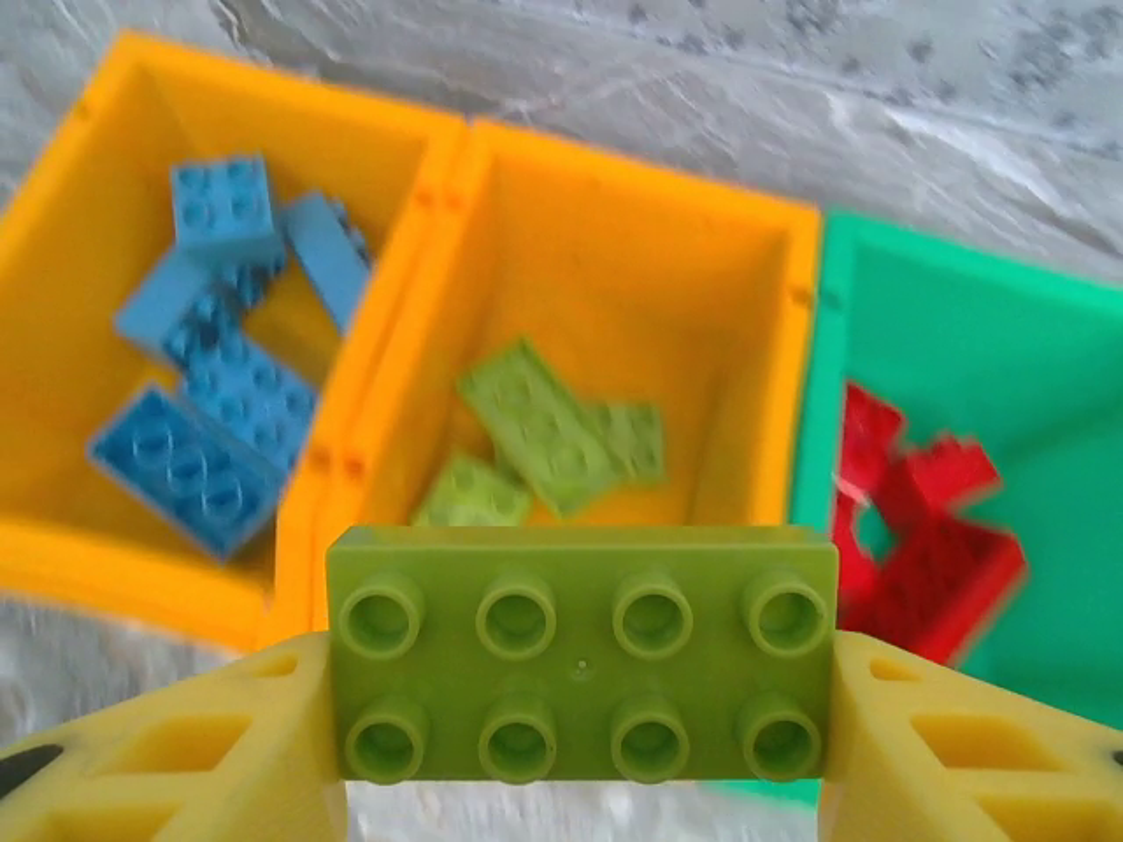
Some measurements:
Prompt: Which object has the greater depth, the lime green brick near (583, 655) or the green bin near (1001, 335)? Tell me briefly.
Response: The green bin, I'd say.

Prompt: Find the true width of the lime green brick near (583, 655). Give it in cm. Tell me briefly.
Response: Best guess: 3.1 centimeters.

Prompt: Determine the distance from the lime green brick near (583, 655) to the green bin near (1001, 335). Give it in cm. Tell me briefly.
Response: ~22.5 centimeters

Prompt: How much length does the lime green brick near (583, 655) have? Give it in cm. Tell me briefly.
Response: It's about 5.9 centimeters long.

